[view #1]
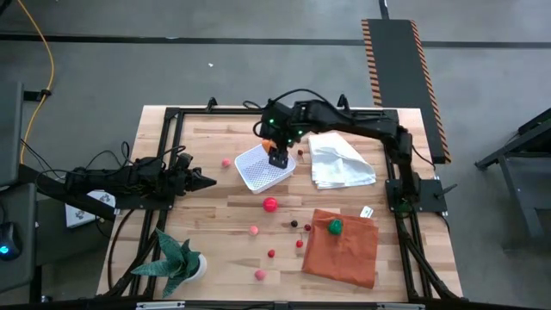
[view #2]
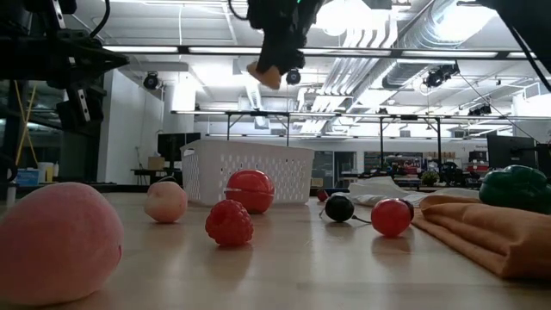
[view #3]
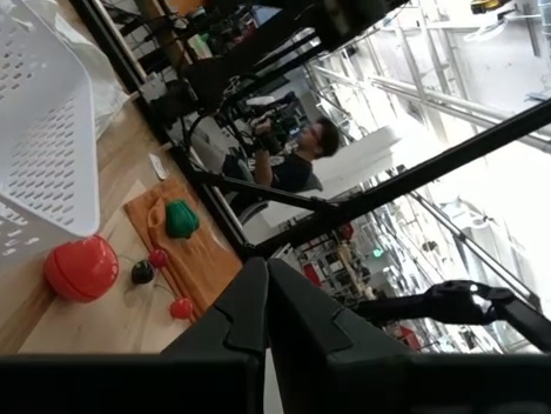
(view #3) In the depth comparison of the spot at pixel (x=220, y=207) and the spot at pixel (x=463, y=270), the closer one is the spot at pixel (x=220, y=207).
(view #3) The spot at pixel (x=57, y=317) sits 26.7 cm from the camera.
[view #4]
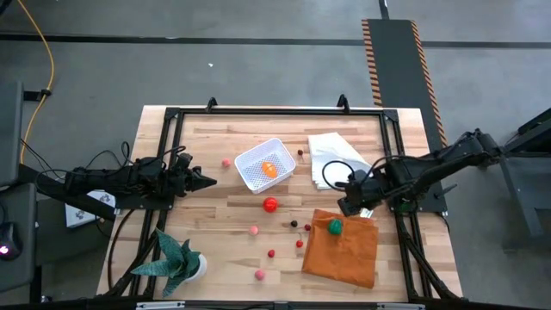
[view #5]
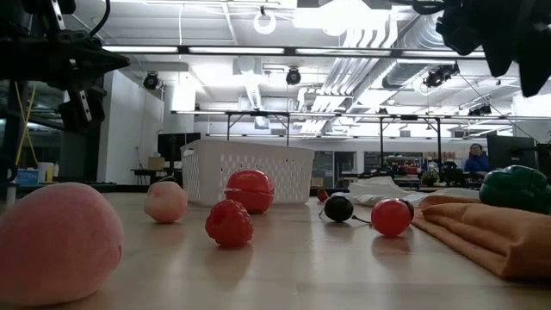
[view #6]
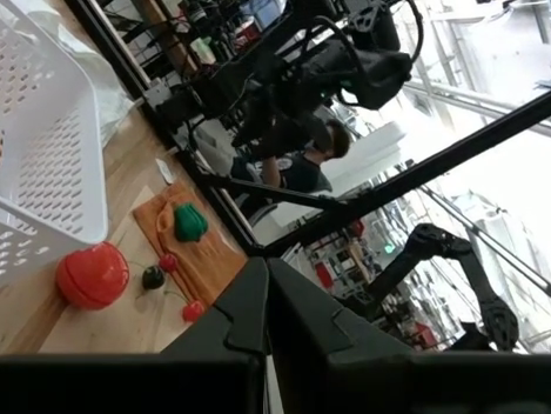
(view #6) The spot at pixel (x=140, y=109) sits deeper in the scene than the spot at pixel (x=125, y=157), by 15.9 cm.
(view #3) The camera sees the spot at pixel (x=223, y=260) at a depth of 70.0 cm.
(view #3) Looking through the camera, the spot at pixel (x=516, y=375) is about 3.8 cm away.
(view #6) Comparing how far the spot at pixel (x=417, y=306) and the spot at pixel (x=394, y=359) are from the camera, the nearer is the spot at pixel (x=394, y=359).
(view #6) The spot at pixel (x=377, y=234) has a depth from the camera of 421.7 cm.
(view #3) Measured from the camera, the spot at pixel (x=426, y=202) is 435.3 cm away.
